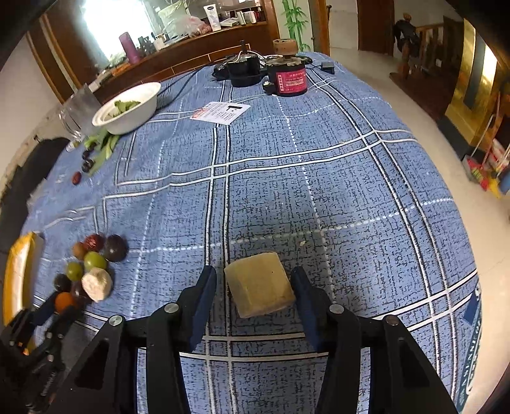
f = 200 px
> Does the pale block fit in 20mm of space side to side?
Nope
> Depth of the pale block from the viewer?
99mm
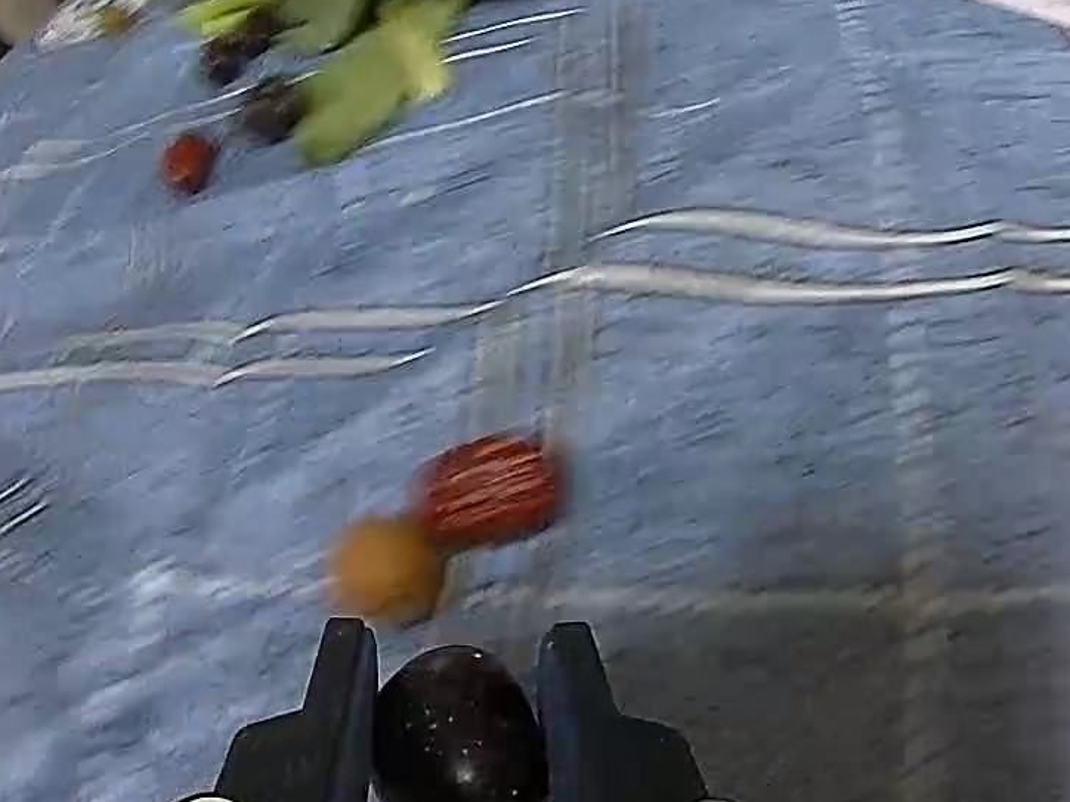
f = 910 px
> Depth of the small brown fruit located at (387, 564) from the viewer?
163mm
